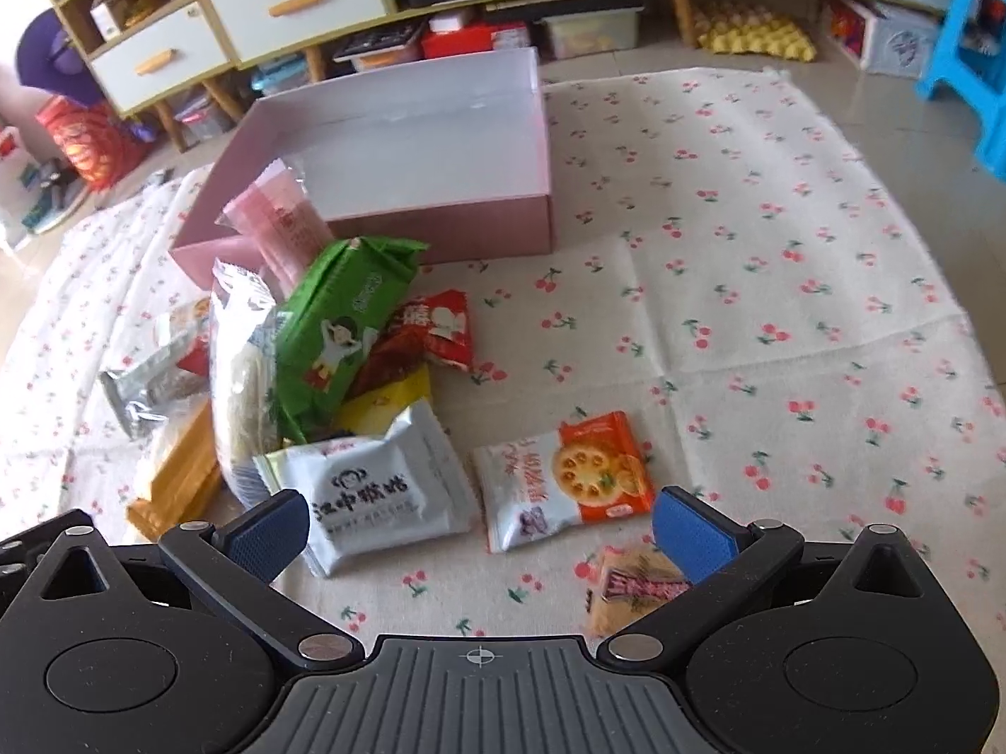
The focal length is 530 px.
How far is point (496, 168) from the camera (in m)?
0.351
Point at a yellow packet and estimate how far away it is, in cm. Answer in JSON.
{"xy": [368, 415], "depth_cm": 24.0}
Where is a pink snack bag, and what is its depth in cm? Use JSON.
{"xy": [274, 211], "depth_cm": 24.0}
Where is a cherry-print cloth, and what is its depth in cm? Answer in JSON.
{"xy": [733, 288], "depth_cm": 26.3}
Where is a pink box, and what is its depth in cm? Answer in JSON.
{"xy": [431, 150], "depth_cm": 37.7}
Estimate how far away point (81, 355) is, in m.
0.346
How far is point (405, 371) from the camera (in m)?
0.255
